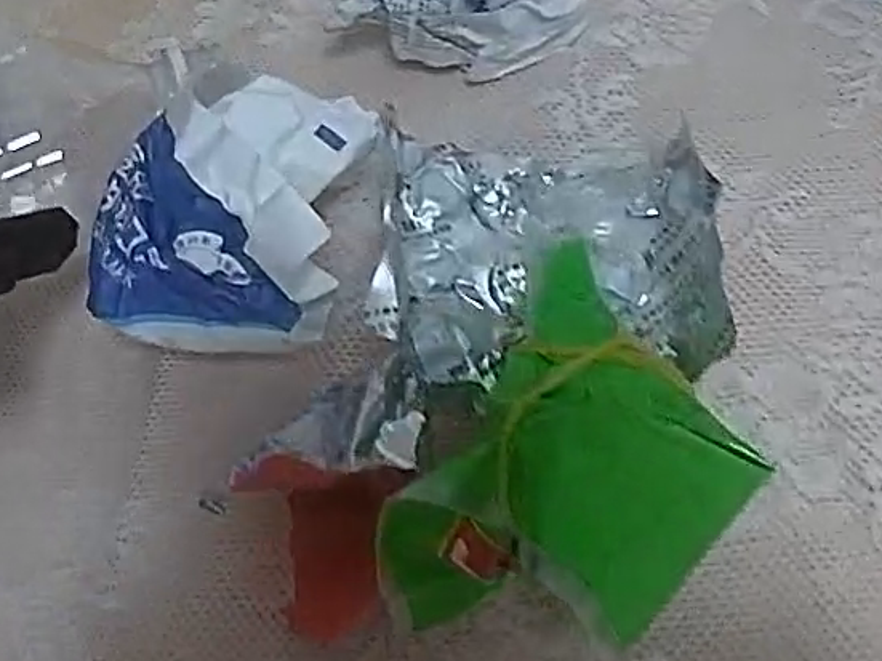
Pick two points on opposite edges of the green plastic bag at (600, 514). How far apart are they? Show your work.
Real span ≈ 4.7 cm
Opposite edges: (481, 424), (686, 580)
Span in the image = √((686 − 481)² + (580 − 424)²) = 258 px
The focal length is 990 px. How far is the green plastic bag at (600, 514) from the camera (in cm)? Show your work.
Depth = focal length × real span ÷ span in the image = 990 × 4.7 ÷ 258 = 18.0 cm
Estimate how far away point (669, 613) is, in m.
0.205
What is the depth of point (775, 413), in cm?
22.1
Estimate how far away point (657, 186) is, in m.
0.249
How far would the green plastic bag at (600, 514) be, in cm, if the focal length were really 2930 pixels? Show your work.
Depth = focal length × real span ÷ span in the image = 2930 × 4.7 ÷ 258 = 53.4 cm
